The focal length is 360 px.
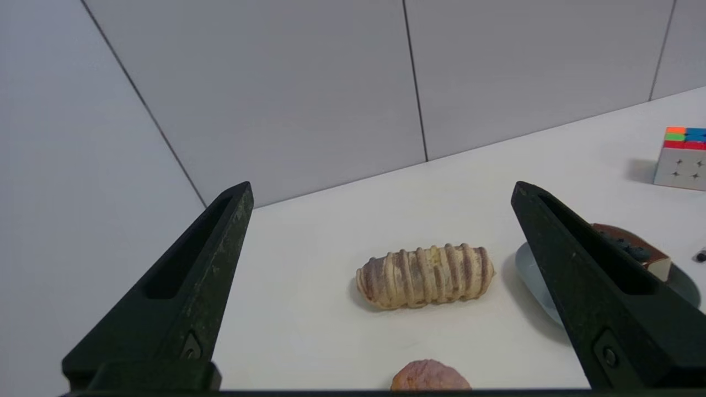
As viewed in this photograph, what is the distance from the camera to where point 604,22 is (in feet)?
1.750

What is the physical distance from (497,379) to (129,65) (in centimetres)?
58.8

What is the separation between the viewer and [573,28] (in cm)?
53.4

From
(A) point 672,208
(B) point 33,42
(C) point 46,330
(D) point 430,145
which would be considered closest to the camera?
(C) point 46,330

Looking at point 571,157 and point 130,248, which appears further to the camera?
point 571,157

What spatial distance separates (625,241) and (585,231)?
1.034 ft

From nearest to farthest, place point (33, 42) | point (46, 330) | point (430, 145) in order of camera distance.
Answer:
point (46, 330)
point (33, 42)
point (430, 145)

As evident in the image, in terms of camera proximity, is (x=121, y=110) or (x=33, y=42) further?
(x=121, y=110)

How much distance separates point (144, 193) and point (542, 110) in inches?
25.10

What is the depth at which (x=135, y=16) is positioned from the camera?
0.459 meters

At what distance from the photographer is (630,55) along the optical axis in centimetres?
56.7

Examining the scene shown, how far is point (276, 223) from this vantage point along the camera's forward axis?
603mm

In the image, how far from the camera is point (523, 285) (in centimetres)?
38.4

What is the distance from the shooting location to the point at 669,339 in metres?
0.064

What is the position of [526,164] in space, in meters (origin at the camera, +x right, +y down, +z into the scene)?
(0.276, -0.058, 0.561)

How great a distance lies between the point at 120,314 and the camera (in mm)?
70

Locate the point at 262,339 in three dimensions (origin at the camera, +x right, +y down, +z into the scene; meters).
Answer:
(-0.105, 0.163, 0.415)

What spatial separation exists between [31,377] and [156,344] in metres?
0.354

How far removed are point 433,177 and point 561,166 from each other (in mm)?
192

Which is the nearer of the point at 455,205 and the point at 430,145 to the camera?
the point at 455,205

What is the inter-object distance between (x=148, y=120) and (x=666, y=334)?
60.9 cm

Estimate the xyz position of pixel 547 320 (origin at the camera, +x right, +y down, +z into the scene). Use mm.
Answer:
(192, 117, 345)

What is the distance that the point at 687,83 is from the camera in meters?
0.608
